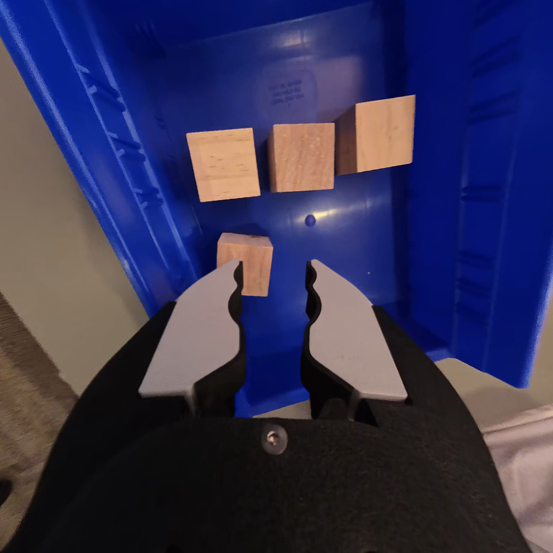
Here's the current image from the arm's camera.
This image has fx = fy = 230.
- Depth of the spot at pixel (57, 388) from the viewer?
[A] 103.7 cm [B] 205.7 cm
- [A] 103.7 cm
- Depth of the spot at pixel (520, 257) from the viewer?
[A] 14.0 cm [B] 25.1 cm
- [A] 14.0 cm
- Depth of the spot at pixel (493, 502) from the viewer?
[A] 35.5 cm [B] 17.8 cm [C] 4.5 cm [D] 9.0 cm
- [C] 4.5 cm
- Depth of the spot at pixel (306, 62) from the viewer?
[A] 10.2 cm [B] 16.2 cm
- [B] 16.2 cm
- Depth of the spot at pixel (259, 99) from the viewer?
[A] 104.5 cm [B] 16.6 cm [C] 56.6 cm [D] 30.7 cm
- [B] 16.6 cm
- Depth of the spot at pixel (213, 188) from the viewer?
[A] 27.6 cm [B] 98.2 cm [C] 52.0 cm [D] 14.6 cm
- [D] 14.6 cm
